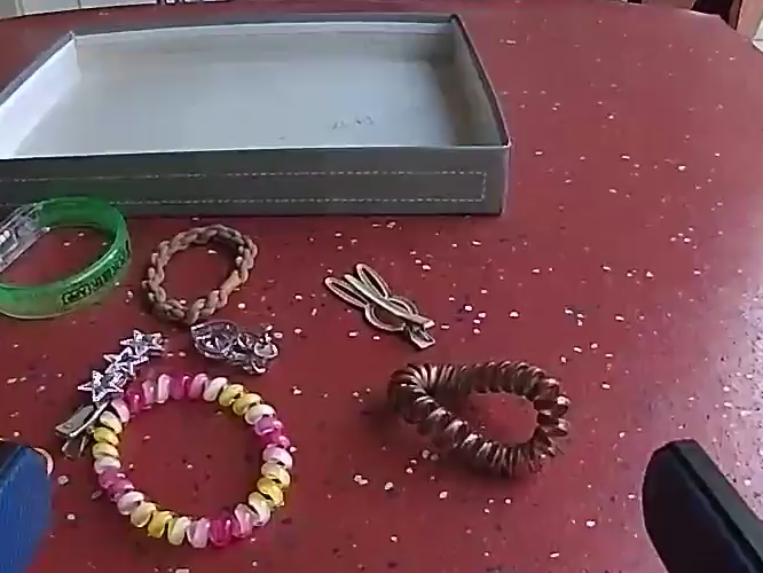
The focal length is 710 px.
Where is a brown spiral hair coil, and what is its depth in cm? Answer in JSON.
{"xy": [422, 387], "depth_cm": 23.0}
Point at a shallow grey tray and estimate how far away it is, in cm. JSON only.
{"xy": [307, 114], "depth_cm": 41.2}
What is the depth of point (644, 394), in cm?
23.4
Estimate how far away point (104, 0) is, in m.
1.334
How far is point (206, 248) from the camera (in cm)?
31.4
